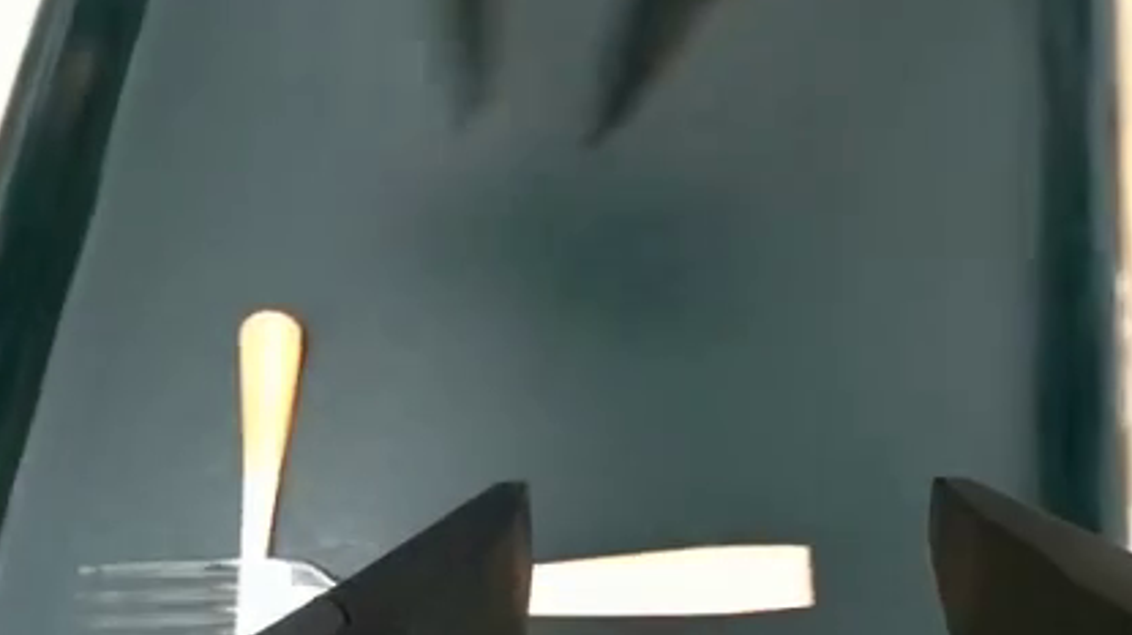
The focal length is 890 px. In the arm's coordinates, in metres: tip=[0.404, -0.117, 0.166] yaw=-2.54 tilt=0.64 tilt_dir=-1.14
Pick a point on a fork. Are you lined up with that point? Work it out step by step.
Fork: at (669, 581)
Spot straight below the gripper: (616, 577)
Error right in the picture ≈ 0.016 m
Error up in the picture ≈ -0.001 m
Picture right, in the arm's axes = (cos(yaw), sin(yaw)) = (cos(-2.54), sin(-2.54)) = (-0.824, -0.566)
Picture up, in the arm's axes = (-sin(yaw), cos(yaw)) = (0.566, -0.824)
Move = error right × picture right + error up × picture up = 0.016 × (-0.824, -0.566) + (-0.001) × (0.566, -0.824) = (-0.014, -0.008) m
Target = tip + move = (0.404, -0.117) + (-0.014, -0.008) = (0.390, -0.125) m
Distance to move = √((-0.014)² + (-0.008)²) = 0.016 m
Lined up (within 0.02 m)? 0.016 < 0.02, so yes
